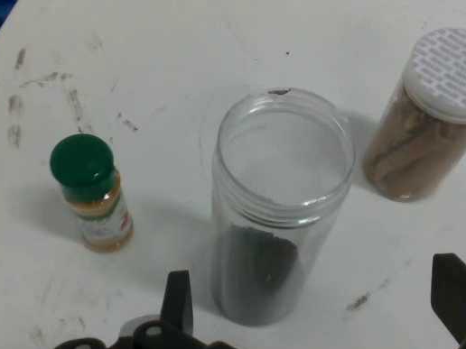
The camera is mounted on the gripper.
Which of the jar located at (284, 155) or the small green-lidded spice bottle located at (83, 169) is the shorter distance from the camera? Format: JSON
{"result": "jar"}

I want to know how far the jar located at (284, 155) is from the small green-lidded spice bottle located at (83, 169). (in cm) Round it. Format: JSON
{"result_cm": 13}

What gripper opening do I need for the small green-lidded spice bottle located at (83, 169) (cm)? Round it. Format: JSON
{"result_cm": 3}

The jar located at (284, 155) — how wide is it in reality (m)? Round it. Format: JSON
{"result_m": 0.06}

